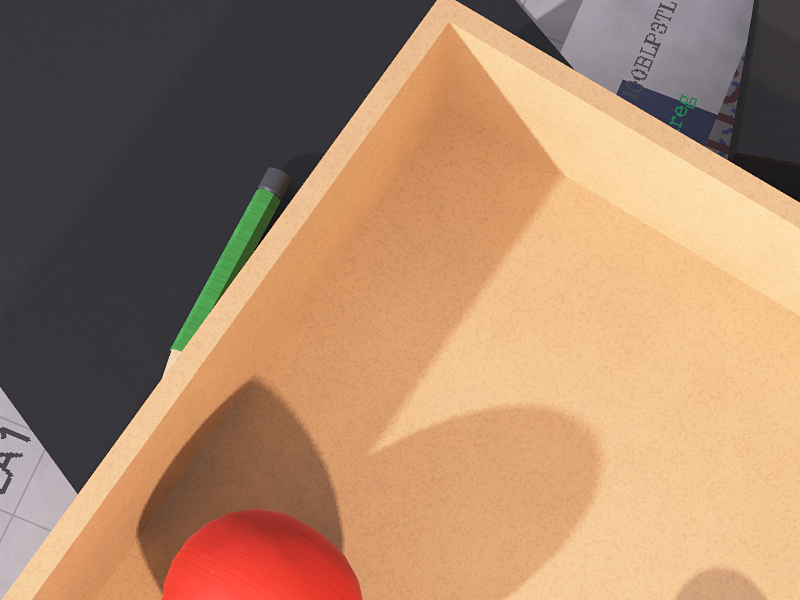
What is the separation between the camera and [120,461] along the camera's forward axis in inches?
30.19

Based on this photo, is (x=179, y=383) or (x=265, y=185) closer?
(x=179, y=383)

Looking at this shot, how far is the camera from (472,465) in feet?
2.754

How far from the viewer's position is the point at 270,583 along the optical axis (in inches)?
29.75

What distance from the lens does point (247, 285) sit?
0.787 meters

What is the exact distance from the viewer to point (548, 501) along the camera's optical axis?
0.835 metres

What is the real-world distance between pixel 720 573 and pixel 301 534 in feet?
0.520

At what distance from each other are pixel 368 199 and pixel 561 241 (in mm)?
75

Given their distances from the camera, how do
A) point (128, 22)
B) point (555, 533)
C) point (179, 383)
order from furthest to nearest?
point (128, 22) > point (555, 533) > point (179, 383)

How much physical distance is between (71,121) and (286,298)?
125 millimetres

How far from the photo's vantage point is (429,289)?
86.2 centimetres

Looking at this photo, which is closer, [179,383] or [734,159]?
[179,383]

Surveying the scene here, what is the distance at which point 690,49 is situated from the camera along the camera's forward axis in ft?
2.947

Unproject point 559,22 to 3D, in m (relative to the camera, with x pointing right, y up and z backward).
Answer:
(0.063, 0.109, -0.903)

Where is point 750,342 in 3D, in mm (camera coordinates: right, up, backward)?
(130, -16, -854)

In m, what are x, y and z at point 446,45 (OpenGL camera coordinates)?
(0.017, 0.092, -0.835)

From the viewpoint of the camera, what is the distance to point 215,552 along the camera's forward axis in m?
0.765

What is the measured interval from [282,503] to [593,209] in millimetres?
163

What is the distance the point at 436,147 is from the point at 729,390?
0.145m

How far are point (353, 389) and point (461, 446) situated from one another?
0.149 ft

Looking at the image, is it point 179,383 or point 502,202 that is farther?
point 502,202

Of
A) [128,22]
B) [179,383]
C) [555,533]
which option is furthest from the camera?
[128,22]

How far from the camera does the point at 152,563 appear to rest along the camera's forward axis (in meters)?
0.829
